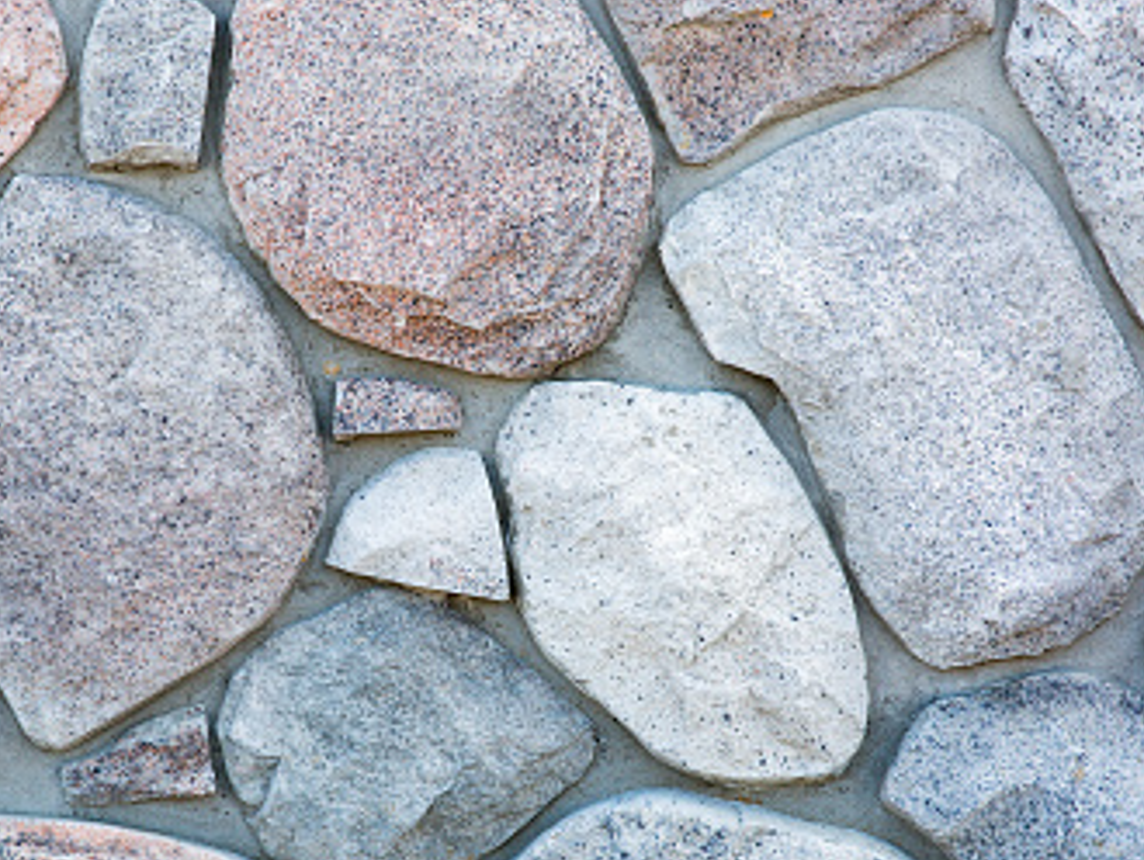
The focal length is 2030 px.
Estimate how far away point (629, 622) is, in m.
1.114
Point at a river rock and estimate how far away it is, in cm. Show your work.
Pixel: (98, 456)
Edges: (57, 747), (126, 199)
Apparent span = sqrt((126 - 57)^2 + (747 - 199)^2) = 552 px
True span: about 30.0 cm
Depth = focal length * true span / apparent span = 2030 * 30.0 / 552 = 110.3 cm
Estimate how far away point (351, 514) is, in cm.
111.9
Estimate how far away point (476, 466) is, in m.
1.113
